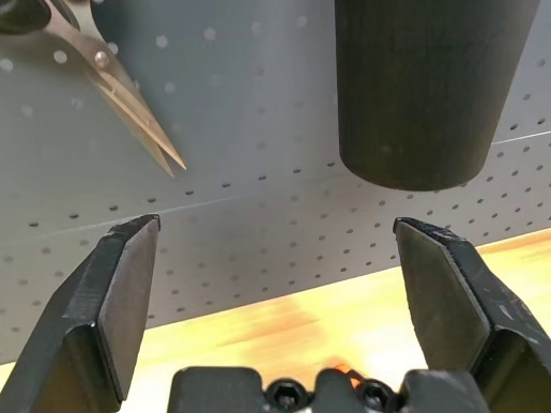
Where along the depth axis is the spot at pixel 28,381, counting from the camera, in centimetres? 6.5cm, roughly.
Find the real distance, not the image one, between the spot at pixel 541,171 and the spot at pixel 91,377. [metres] Best guess: 0.382m.
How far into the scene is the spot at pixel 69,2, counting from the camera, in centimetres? The camera is 15.1cm from the spot at pixel 69,2.
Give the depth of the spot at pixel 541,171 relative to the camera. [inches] Looks like 14.1in.
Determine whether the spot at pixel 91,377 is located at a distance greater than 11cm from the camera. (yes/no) No.
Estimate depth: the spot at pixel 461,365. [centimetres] Approximately 8.7cm.
